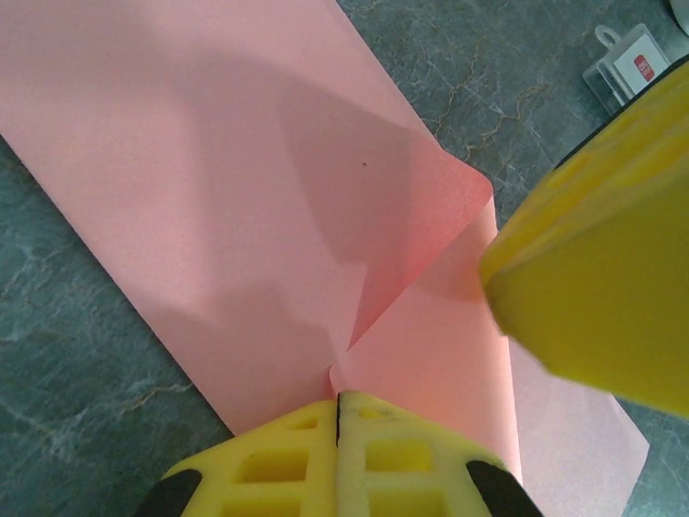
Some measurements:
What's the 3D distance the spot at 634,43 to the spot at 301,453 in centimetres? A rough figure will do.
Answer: approx 23 cm
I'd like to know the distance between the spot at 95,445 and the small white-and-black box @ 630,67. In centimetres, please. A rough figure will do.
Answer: Looks like 24 cm.
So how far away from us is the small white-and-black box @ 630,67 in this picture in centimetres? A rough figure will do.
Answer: Close to 19 cm.
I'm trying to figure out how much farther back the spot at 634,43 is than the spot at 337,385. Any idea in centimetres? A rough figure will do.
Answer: The spot at 634,43 is 10 cm farther back.
